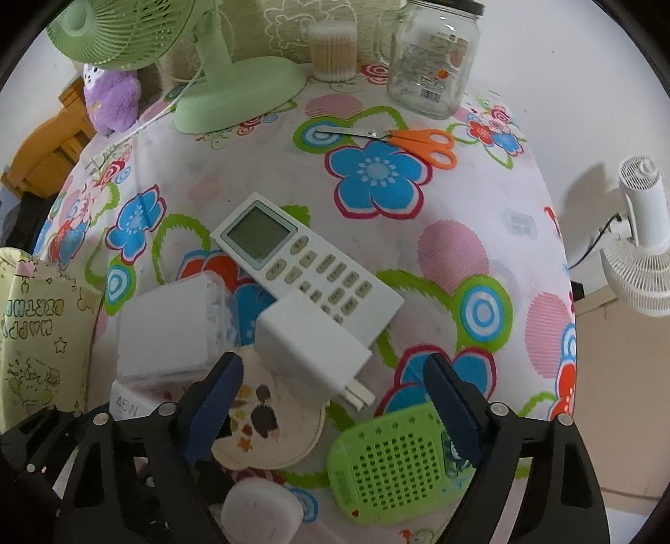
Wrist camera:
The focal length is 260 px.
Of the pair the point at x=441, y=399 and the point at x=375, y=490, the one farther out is the point at x=375, y=490.
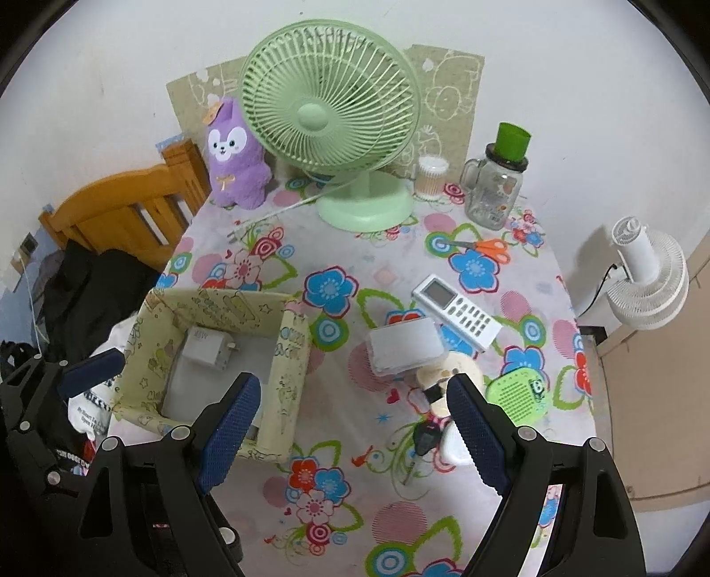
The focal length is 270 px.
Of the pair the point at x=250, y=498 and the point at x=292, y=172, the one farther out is the point at x=292, y=172.
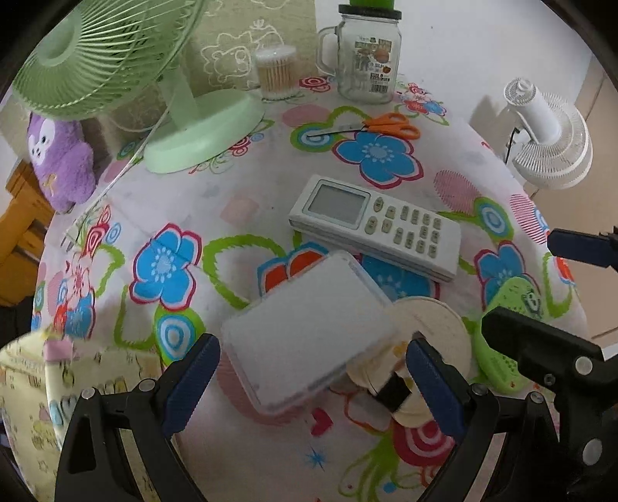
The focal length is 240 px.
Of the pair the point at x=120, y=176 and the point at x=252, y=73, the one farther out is the point at x=252, y=73.
